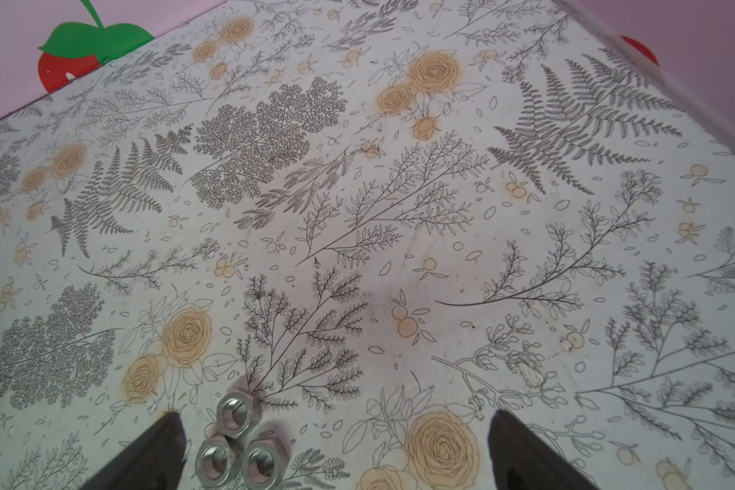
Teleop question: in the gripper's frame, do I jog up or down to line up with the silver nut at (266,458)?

Move down.

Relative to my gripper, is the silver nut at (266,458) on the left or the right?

The answer is left.

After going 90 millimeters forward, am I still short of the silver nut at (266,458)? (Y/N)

N

